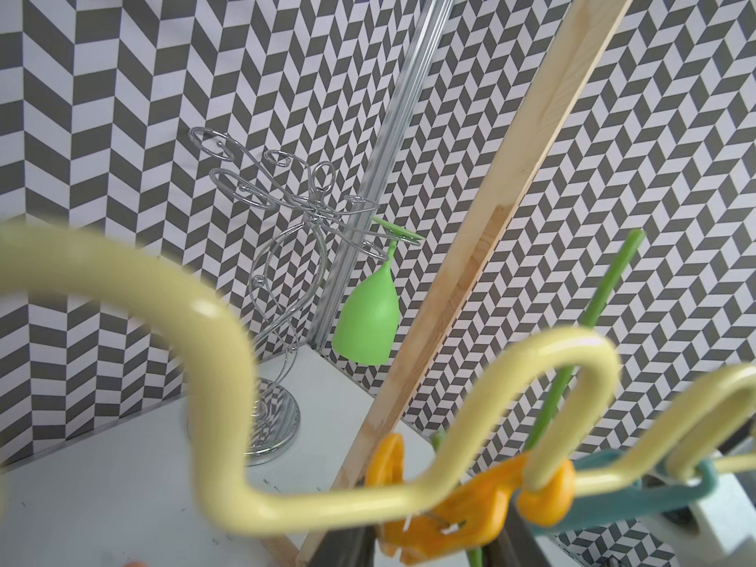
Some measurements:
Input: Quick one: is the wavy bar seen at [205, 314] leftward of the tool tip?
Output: yes
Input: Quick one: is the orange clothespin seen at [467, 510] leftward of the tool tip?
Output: no
